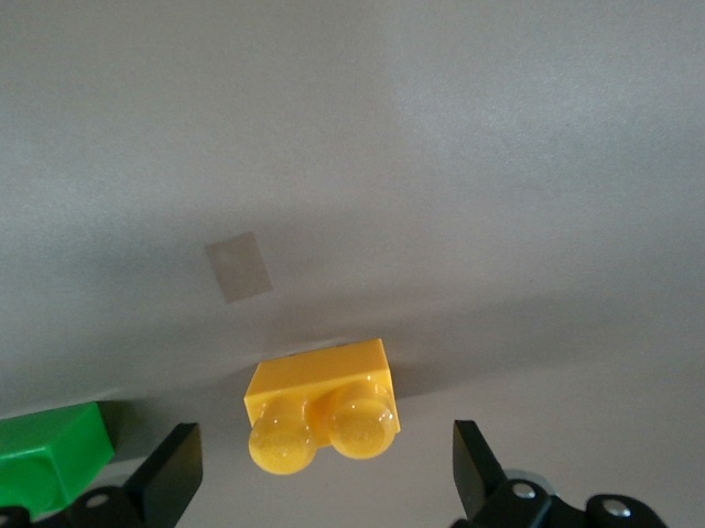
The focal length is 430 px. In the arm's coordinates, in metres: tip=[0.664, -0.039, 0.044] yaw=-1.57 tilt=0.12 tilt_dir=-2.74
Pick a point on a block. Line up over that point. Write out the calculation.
Block: pixel (312, 400)
Where the gripper would land: (329, 411)
Gap right in the image ≈ -0.008 m
Gap up in the image ≈ -0.001 m
Image right, in the arm's axes = (cos(yaw), sin(yaw)) = (cos(-1.57), sin(-1.57)) = (0.001, -1.000)
Image up, in the arm's axes = (-sin(yaw), cos(yaw)) = (1.000, 0.001)
Move = gap right × image right + gap up × image up = -0.008 × (0.001, -1.000) + (-0.001) × (1.000, 0.001) = (-0.001, 0.008) m
Goal = tip + move = (0.664, -0.039) + (-0.001, 0.008) = (0.663, -0.031) m
Length of the move = √((-0.001)² + 0.008²) = 0.008 m
Lined up before the move (within 0.02 m)? 0.008 < 0.02, so yes
